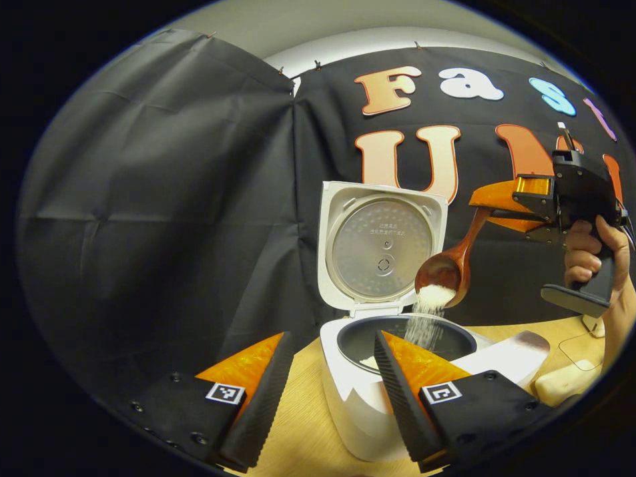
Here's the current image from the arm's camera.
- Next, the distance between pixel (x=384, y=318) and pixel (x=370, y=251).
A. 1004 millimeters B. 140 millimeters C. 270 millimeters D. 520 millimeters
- B
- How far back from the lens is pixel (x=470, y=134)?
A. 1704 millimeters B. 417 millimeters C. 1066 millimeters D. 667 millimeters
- B
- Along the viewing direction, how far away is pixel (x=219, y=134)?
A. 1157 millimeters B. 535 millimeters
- B
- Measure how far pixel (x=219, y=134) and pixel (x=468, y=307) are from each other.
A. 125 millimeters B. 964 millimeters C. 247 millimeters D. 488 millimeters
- B
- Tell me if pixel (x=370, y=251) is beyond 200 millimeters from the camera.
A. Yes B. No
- A
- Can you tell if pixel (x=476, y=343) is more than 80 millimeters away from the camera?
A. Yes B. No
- A
